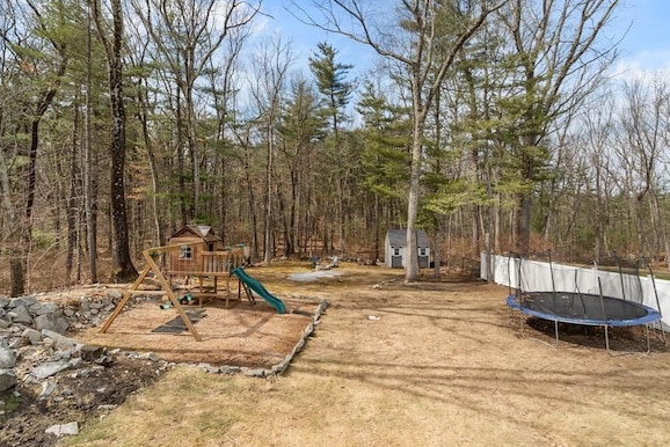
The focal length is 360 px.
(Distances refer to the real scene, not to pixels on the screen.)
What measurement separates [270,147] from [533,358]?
52.2 ft

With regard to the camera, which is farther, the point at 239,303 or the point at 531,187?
the point at 531,187

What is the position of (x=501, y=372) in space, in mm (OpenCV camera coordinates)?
(2140, 1911, 4668)

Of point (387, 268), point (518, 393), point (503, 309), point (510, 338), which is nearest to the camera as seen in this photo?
point (518, 393)

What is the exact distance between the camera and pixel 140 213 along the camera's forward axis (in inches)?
883

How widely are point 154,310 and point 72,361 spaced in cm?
366

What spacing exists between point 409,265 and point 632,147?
18.1 metres

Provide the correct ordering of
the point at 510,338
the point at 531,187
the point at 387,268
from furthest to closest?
the point at 387,268
the point at 531,187
the point at 510,338

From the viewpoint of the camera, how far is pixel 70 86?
1165 centimetres

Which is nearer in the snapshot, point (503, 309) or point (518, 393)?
point (518, 393)

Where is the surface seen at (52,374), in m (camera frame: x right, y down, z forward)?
(-2.91, 1.56, 3.84)

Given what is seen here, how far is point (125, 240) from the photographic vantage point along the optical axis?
30.9 feet

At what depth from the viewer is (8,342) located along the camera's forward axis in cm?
442

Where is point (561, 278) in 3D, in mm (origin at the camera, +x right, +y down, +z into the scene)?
(5666, 1372, 8999)

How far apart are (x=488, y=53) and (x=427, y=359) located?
42.8ft

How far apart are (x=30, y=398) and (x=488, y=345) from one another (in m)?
5.68

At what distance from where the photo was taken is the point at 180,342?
568 cm

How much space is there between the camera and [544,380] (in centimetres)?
443

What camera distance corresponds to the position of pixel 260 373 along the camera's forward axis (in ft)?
14.8

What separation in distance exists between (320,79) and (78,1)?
13.4 m

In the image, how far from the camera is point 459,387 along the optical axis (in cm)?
425

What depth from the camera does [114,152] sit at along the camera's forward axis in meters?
9.07

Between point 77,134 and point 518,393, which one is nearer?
point 518,393
